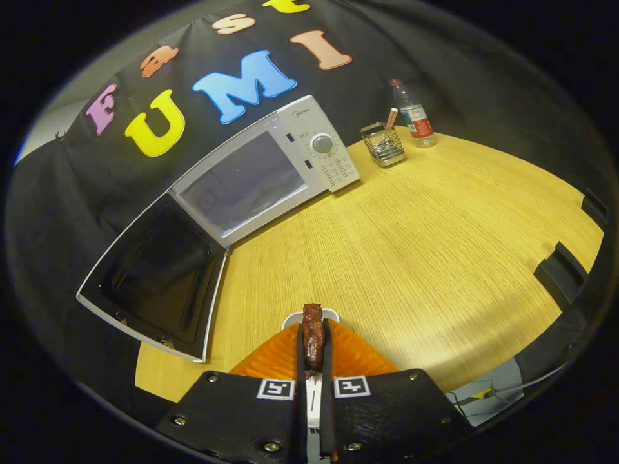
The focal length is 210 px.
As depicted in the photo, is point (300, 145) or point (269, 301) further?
point (300, 145)

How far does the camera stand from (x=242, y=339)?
0.275 meters

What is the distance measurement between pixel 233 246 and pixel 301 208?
0.668 ft

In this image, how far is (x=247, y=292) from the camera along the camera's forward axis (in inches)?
13.86

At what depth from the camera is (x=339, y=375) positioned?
0.073 meters

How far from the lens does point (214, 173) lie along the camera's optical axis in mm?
412

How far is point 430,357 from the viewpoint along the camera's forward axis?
140mm

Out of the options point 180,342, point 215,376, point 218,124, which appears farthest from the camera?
point 218,124

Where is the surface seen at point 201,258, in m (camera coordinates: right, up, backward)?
(-0.227, -0.061, -0.400)

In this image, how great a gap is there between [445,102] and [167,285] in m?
0.986

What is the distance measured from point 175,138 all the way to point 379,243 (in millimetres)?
883

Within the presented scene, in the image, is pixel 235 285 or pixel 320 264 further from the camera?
pixel 235 285

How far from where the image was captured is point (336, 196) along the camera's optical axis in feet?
1.426

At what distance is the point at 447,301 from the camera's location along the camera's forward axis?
17.4 cm

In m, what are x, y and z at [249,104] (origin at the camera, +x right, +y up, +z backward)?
(-0.228, 0.558, -0.641)

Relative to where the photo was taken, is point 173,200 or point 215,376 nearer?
point 215,376

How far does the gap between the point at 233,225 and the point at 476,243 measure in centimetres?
50.4

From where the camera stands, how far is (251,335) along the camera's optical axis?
27.3 centimetres

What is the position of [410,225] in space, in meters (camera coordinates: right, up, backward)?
(0.145, 0.011, -0.280)

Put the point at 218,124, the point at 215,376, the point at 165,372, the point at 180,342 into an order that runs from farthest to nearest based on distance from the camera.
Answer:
the point at 218,124
the point at 165,372
the point at 180,342
the point at 215,376

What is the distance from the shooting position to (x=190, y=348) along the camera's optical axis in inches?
9.19

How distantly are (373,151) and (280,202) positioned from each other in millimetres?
244

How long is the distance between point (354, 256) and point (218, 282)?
0.281 meters
